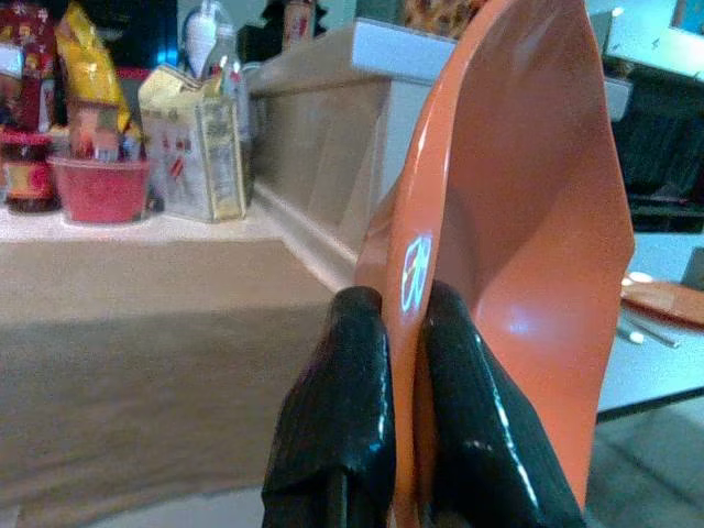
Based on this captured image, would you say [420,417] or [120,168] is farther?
[120,168]

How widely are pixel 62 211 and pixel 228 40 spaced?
15.31 inches

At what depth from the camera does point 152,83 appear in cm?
68.9

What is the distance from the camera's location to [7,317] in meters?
0.337

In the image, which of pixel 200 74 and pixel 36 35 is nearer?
pixel 36 35

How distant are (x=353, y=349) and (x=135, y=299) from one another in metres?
0.375

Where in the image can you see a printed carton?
(197, 150)

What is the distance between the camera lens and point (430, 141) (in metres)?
0.084

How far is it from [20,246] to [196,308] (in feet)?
0.863

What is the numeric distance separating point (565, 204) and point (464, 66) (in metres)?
0.146

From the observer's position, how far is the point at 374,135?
0.417m

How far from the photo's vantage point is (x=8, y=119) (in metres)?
0.635

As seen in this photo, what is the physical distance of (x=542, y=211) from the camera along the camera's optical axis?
0.213 meters

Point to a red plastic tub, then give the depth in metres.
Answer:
(97,188), 0.596 metres

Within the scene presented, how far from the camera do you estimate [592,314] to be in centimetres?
21.9

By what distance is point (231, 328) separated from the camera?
0.404 meters

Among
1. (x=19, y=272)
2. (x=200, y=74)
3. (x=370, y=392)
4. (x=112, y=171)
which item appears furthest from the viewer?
(x=200, y=74)

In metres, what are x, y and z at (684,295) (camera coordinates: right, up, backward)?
(0.617, -0.057, -0.833)

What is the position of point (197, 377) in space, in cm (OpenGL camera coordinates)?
(-14.5, -10.4, -41.0)
